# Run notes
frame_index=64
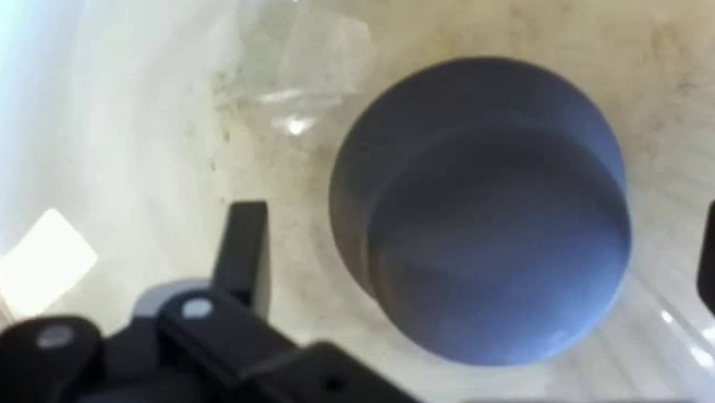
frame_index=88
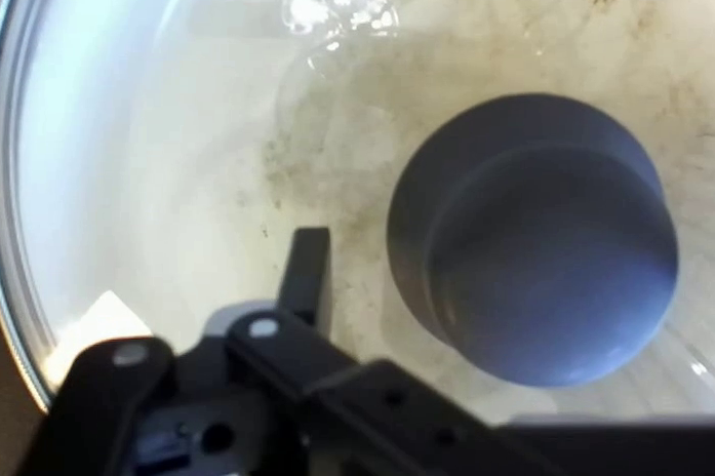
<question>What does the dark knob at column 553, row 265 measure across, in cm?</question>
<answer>approximately 6.3 centimeters</answer>
